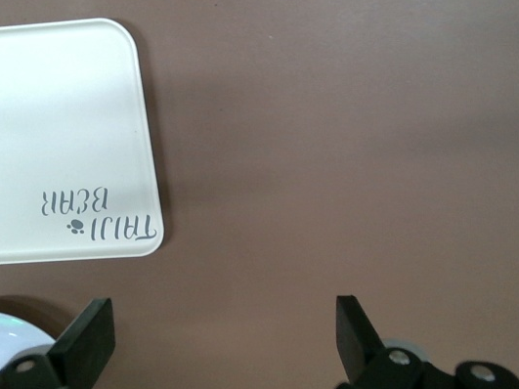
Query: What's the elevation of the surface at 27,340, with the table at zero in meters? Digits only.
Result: 0.024
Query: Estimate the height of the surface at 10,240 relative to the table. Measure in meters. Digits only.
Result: 0.000
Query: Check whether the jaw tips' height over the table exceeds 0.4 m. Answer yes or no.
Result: No
